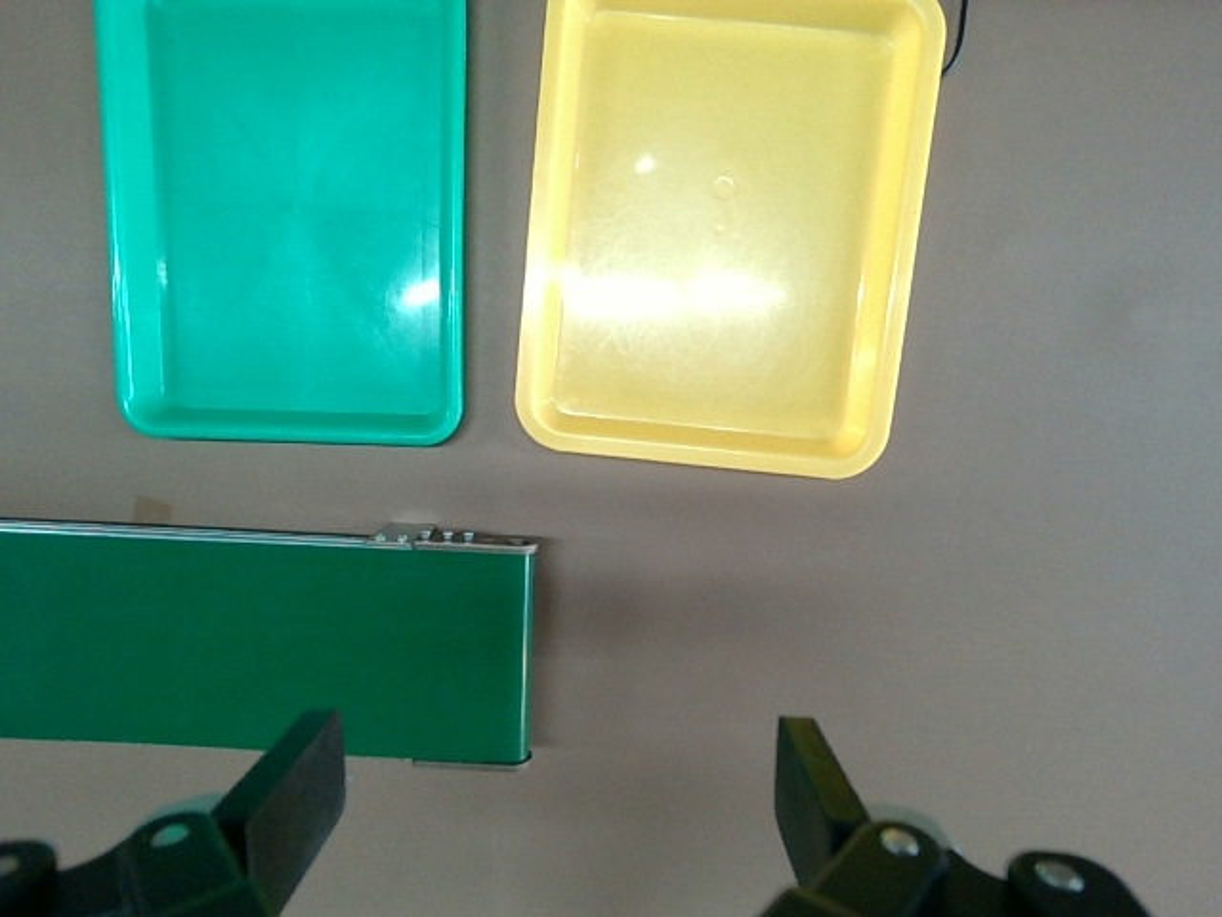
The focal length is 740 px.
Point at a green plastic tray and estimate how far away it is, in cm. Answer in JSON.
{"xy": [281, 134], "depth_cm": 52.9}
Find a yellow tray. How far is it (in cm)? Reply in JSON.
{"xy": [732, 157], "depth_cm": 52.2}
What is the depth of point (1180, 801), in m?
0.58
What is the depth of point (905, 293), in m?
0.51
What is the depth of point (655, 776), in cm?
58.5
